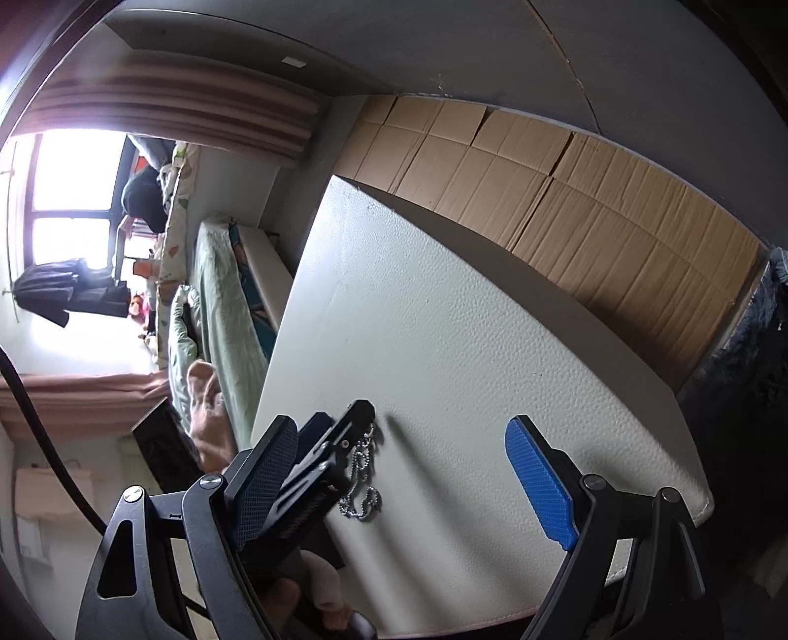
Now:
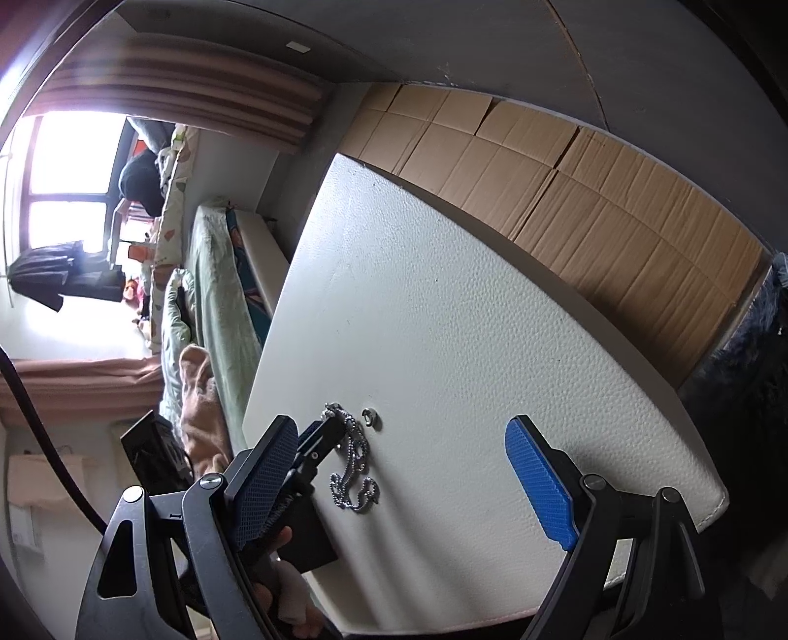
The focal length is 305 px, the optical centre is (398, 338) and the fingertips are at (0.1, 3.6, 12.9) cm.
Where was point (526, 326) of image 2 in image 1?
[509, 343]
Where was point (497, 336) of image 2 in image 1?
[483, 353]
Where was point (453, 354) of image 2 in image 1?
[444, 371]
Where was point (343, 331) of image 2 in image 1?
[343, 348]
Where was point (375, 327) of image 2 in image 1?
[372, 344]
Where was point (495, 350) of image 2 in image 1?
[482, 367]
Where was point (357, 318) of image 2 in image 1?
[356, 335]
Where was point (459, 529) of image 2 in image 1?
[459, 532]
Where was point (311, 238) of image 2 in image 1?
[310, 259]
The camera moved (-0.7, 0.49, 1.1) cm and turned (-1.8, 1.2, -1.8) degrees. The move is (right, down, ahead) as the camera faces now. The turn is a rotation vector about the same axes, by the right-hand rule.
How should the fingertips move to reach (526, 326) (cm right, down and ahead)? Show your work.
Match in image 1: (509, 343)
Lens distortion: too large to triangulate
Estimated depth ≈ 12.5 cm
Right of the camera ≈ 5.6 cm
Down from the camera ≈ -0.6 cm
Offset = (right, down, depth) - fingertips = (5.6, -0.6, 12.5) - (0.1, 3.6, 12.9) = (5.5, -4.2, -0.4) cm
If I closed now, would that point be between the fingertips? no
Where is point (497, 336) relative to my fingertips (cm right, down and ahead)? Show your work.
Match in image 1: (483, 353)
Lens distortion: small
With the camera's turn undone = (483, 353) rotated by (1.8, -1.2, 1.8) degrees = (476, 346)
Disparity in x = 476 - 497 = -21 px
Pixels from centre = 476 - 398 = 78 px
Depth = (focal length * move right - pixels from centre * move ahead) / disparity = (305 * (-0.7) - 78 * 1.1) / (-21) = (-213.5 - 85.8) / (-21) = -299.3 / (-21) = 14.3 cm
Right of the camera ≈ 4.8 cm
Down from the camera ≈ -0.1 cm
Offset = (right, down, depth) - fingertips = (4.8, -0.1, 14.3) - (0.1, 3.6, 12.9) = (4.7, -3.7, 1.4) cm
If I closed now, would that point be between the fingertips? no
